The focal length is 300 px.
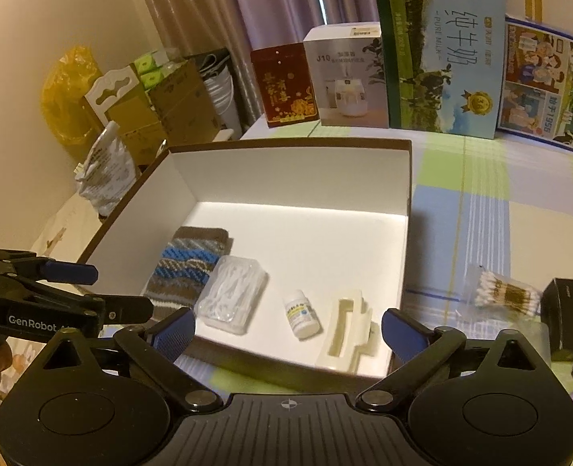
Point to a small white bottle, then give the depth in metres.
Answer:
[304, 313], 0.293 metres

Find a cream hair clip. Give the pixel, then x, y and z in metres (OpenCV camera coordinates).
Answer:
[348, 335], at (0.061, 0.100, 0.280)

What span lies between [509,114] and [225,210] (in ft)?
1.746

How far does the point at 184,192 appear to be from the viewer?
0.460m

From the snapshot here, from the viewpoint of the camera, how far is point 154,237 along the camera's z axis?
0.407m

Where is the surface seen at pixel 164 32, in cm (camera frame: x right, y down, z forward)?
(-73.0, -120.6, 141.0)

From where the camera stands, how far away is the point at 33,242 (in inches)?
45.95

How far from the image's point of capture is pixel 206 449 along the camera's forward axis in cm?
4.1

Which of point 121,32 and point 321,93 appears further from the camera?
point 121,32

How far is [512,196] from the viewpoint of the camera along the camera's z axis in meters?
0.344

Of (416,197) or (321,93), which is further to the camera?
(321,93)

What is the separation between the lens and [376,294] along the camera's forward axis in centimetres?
31.2

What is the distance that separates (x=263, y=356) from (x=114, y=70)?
1518 millimetres

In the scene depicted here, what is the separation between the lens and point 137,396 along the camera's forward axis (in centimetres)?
5.2

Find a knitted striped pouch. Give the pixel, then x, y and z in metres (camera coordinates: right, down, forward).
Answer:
(189, 270), at (-0.120, 0.046, 0.357)

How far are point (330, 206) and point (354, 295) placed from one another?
0.486 ft

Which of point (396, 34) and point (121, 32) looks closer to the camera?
point (396, 34)

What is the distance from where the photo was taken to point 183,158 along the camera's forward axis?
0.418 m

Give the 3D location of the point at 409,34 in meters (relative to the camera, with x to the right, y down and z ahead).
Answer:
(0.184, -0.301, 0.357)

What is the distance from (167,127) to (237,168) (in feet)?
2.644
